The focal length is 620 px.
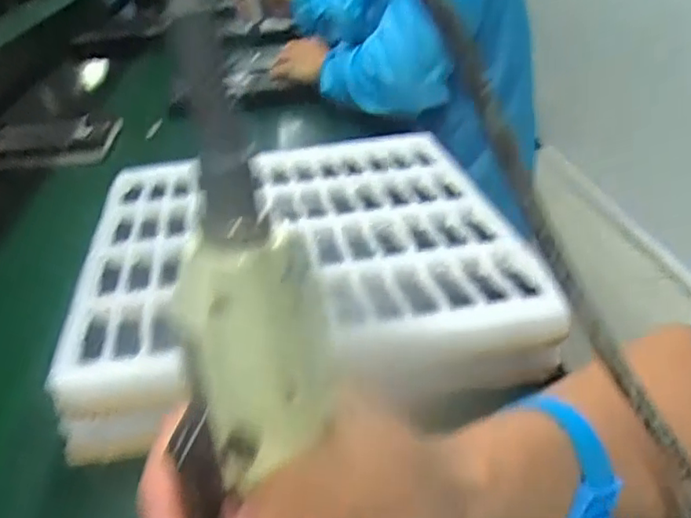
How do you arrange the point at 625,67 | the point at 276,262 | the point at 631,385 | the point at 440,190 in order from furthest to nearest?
the point at 625,67, the point at 440,190, the point at 631,385, the point at 276,262

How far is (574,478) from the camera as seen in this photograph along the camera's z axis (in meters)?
0.273

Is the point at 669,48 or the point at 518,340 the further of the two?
the point at 669,48

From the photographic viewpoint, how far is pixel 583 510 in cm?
27.6

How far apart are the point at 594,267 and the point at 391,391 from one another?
5.108 ft

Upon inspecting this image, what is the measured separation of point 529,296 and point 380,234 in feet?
0.451

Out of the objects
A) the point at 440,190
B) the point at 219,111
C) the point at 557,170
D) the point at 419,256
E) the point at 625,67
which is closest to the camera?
the point at 419,256

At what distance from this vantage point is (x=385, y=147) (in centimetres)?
63.2

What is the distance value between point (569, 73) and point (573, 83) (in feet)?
0.131

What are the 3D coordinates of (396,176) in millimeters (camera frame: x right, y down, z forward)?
(48, -78, 586)

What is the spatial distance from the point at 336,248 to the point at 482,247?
113 mm

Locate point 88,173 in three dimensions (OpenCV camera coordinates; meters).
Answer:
(-0.352, -0.117, 0.830)

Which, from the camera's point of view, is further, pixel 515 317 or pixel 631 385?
pixel 515 317

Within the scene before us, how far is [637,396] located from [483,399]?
0.201m

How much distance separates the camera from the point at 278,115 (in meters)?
0.896

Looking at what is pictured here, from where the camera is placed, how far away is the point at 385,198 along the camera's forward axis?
0.551 meters

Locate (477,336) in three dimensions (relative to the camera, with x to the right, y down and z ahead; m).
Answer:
(0.086, 0.051, 0.407)

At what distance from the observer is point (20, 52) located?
1.131 metres

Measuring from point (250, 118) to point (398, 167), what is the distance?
36.1cm

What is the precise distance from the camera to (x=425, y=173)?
58.8 centimetres

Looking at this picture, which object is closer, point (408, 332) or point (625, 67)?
point (408, 332)

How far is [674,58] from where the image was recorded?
1.404m

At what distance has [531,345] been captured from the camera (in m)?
0.418
